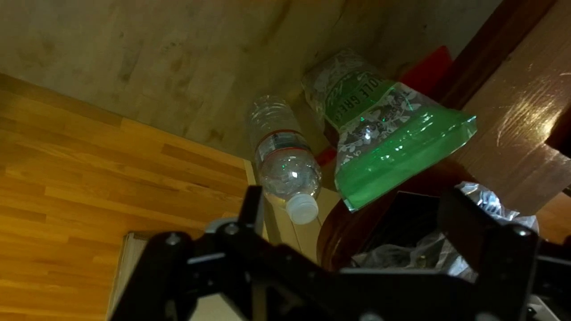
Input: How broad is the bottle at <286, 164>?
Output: 5.6 cm.
